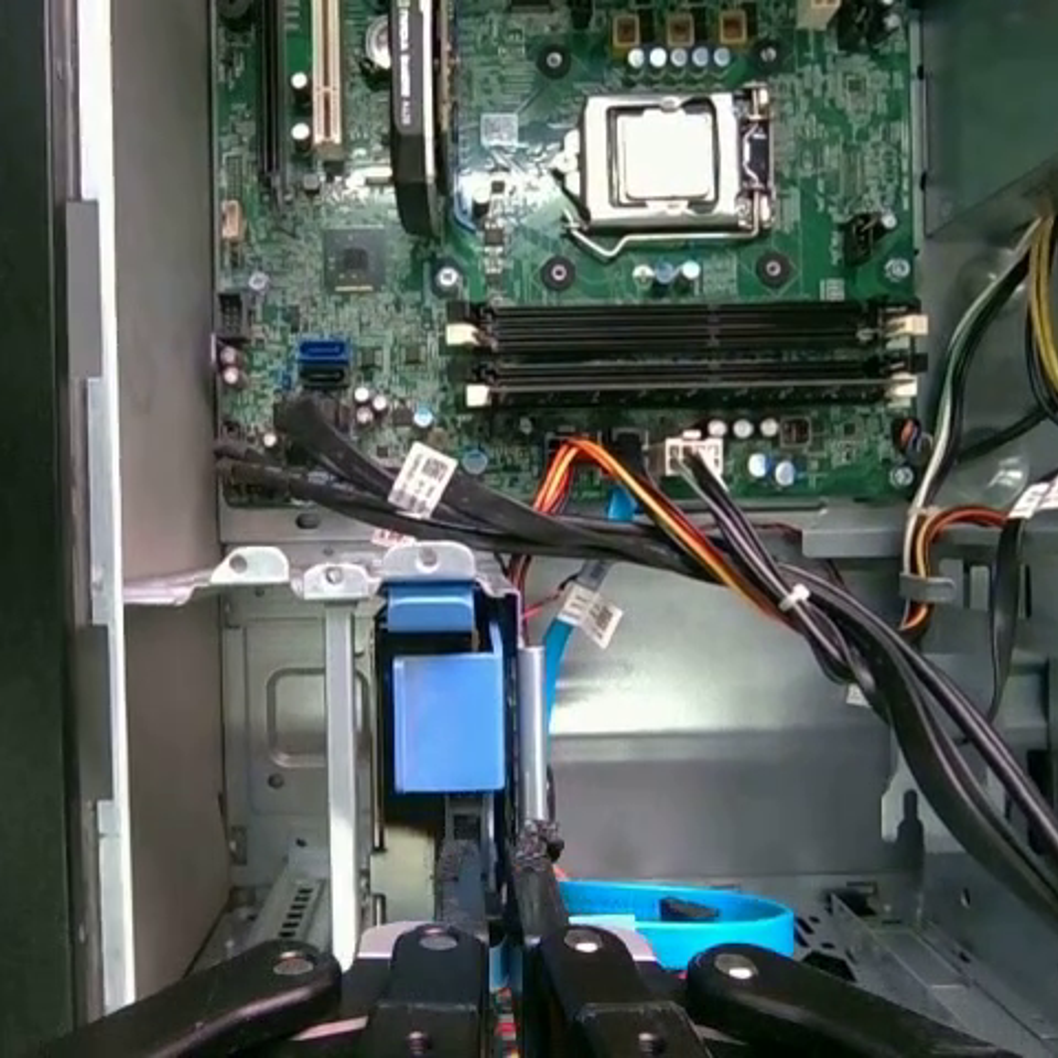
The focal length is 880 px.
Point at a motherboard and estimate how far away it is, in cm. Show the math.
Position in the image: (521, 225)
Edge pixels: (217, 251), (913, 251)
Size in pixels = 913 - 217 = 696 px
True size ≈ 24.5 cm
Distance from the camera = focal length * true size / size in pixels = 880 * 24.5 / 696 = 31.0 cm
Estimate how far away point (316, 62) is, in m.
0.293
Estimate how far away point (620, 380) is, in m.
0.294
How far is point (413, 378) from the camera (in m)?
0.306
